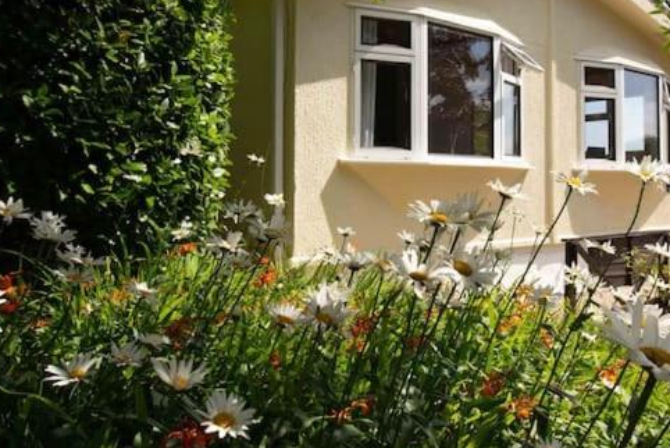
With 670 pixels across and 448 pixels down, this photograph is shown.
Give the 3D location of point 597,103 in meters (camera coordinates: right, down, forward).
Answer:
(3.89, -1.78, 9.51)

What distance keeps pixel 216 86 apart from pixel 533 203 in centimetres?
506

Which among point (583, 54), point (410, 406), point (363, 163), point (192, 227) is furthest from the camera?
point (583, 54)

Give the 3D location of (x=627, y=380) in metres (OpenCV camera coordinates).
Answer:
(1.42, 0.76, 3.18)

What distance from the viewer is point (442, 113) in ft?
25.1

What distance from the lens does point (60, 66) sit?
3874 millimetres

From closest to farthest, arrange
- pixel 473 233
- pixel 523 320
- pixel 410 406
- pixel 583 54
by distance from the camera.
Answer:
pixel 410 406 → pixel 473 233 → pixel 523 320 → pixel 583 54

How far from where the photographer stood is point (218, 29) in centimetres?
479

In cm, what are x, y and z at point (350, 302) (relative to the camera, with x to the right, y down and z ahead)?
(9, 37, 330)

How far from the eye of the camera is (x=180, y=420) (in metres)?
1.98

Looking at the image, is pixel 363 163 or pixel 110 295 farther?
pixel 363 163

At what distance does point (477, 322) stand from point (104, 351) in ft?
5.38

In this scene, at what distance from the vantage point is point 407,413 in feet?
6.72

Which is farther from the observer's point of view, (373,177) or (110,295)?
(373,177)

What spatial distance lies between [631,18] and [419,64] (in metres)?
4.93

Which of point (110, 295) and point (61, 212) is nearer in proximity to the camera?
point (110, 295)

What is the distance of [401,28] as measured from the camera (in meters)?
7.35

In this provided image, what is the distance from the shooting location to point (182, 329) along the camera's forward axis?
7.77ft

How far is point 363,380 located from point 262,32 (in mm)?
5707

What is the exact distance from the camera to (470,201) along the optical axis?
232 cm

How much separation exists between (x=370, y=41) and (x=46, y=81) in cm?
413

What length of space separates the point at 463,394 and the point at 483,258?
0.74 m

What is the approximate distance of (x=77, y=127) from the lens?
3870 millimetres
